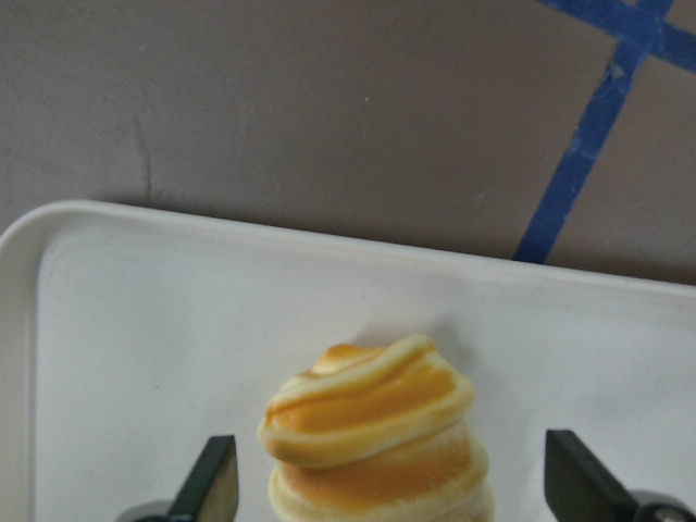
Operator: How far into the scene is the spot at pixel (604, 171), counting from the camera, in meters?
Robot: 0.159 m
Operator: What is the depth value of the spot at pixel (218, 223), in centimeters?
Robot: 16.3 cm
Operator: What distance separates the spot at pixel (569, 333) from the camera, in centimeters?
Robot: 16.6 cm
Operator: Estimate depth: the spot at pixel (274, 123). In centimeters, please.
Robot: 16.1 cm
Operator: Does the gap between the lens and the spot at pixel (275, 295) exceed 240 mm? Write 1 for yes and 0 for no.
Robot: 0
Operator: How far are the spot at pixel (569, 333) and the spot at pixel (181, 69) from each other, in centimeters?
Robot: 15.1 cm
